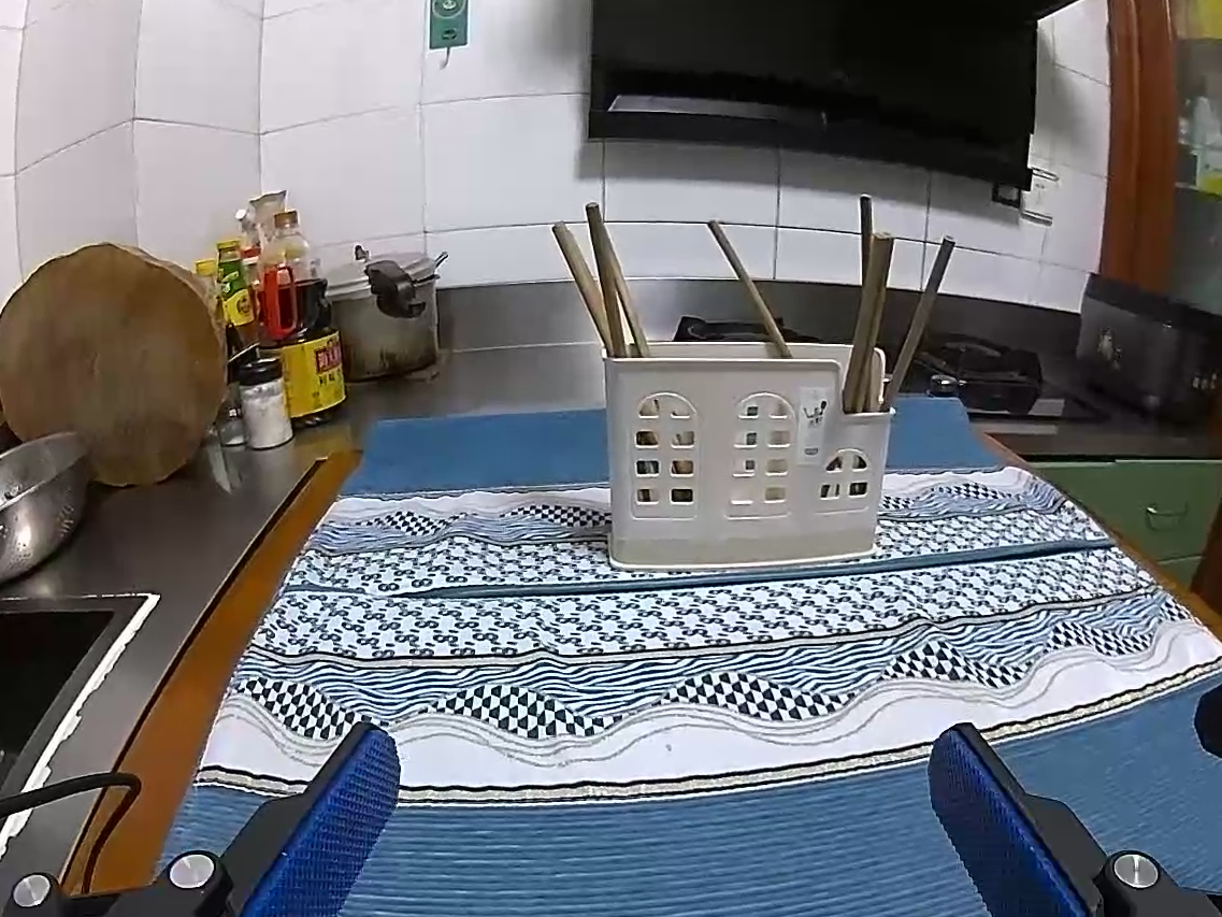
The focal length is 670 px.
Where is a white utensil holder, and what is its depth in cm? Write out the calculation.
Location: (736, 460)
Opposite edges: (609, 457), (886, 451)
Size in pixels = sqrt((886 - 609)^2 + (457 - 451)^2) = 277 px
Physical size: about 18.8 cm
Depth = focal length * physical size / size in pixels = 670 * 18.8 / 277 = 45.5 cm
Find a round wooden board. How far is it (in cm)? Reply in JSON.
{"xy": [109, 348], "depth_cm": 54.0}
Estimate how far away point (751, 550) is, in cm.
45.1
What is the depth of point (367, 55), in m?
0.864
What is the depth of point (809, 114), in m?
1.003
